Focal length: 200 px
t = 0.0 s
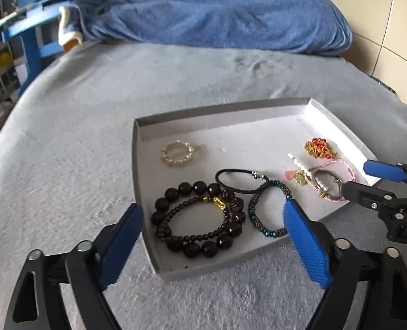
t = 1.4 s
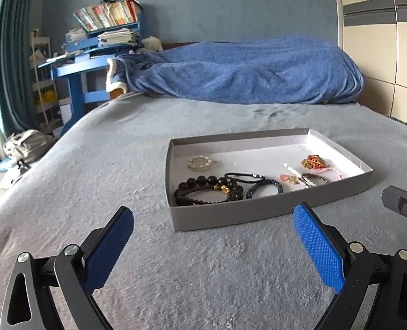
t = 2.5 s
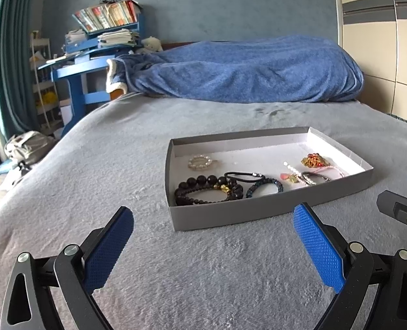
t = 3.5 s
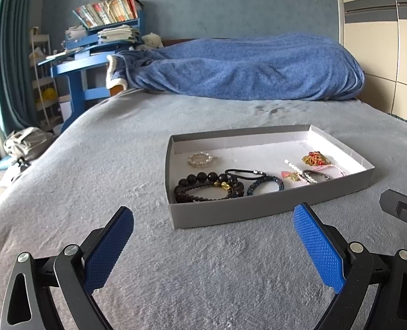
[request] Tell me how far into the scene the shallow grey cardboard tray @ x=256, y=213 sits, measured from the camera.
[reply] Roughly 0.20 m.
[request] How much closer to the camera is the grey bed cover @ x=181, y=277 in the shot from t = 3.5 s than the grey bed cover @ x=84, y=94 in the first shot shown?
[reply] 0.20 m.
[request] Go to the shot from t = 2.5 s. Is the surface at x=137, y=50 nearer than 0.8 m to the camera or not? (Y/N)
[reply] N.
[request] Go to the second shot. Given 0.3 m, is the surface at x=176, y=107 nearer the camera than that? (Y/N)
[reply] N.
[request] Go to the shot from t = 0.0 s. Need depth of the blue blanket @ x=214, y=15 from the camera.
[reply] Roughly 0.63 m.
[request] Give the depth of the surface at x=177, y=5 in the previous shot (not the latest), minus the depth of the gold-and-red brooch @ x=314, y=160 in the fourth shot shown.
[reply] 1.00 m.
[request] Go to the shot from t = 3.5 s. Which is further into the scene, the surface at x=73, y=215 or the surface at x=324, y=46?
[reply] The surface at x=324, y=46.
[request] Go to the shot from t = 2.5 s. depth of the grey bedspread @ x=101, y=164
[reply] Roughly 0.34 m.
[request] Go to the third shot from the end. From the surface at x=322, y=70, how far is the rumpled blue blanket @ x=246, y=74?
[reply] Roughly 0.40 m.
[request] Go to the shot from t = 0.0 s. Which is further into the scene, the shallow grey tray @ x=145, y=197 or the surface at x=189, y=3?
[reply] The surface at x=189, y=3.
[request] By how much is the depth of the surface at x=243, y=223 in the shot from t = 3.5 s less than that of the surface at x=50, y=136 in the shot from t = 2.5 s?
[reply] 1.24 m.
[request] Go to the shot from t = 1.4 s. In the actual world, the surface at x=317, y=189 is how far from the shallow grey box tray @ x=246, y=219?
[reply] Roughly 0.09 m.
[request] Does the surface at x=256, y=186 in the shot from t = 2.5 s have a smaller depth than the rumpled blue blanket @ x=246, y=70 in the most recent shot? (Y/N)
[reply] Y.
